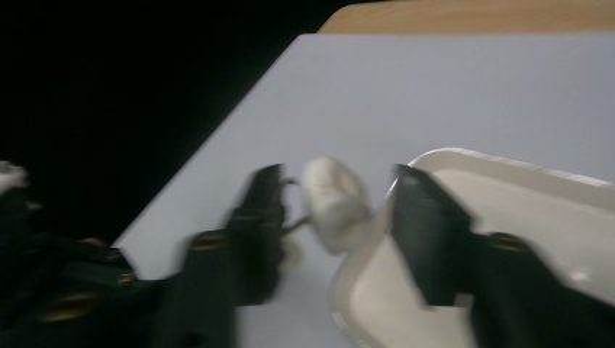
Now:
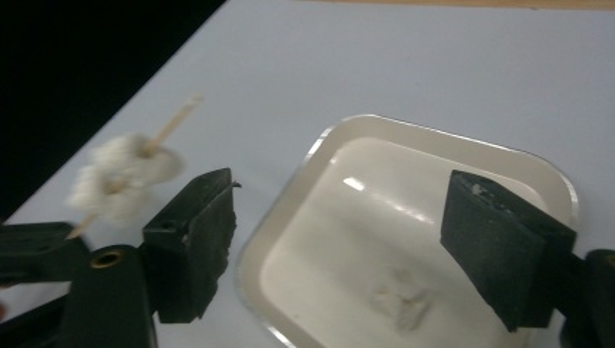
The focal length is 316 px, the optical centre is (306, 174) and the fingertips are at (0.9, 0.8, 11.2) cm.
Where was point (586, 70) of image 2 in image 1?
out of view
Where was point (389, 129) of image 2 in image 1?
[473, 162]
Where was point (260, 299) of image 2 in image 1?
[354, 324]
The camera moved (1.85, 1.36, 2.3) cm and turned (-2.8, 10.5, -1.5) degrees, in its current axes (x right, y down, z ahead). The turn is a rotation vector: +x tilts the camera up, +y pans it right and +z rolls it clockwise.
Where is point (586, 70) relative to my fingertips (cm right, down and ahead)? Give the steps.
Same point in image 1: out of view, so can't triangulate
Depth by eye ≈ 19.9 cm
Right of the camera ≈ 17.8 cm
Down from the camera ≈ -6.7 cm
Offset = (right, down, depth) - fingertips = (17.8, -6.7, 19.9) - (0.9, 0.8, 11.2) = (16.9, -7.5, 8.7) cm
If I closed now, would that point be between the fingertips? no
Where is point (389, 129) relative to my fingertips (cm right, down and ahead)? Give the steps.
Same point in image 1: (473, 162)
Lens distortion: small
Without the rotation = (473, 162) rotated by (2.8, -10.5, 1.5) degrees = (406, 151)
Parallax in y = 151 - 129 = 22 px
Pixels from centre = 151 - 174 = -23 px
Depth = (focal length · move down - pixels from centre · move ahead) / parallax = (316 · 1.36 - (-23) · 2.3) / 22 = (429.76 - (-52.9)) / 22 = 482.66 / 22 = 21.9 cm
Right of the camera = (x - centre x) · depth / focal length = (389 - 306) · 21.9 / 316 = 5.8 cm
Down from the camera = (y - centre y) · depth / focal length = (129 - 174) · 21.9 / 316 = -3.1 cm
Offset = (right, down, depth) - fingertips = (5.8, -3.1, 21.9) - (0.9, 0.8, 11.2) = (4.9, -3.9, 10.7) cm
If I closed now, would that point be between the fingertips? no
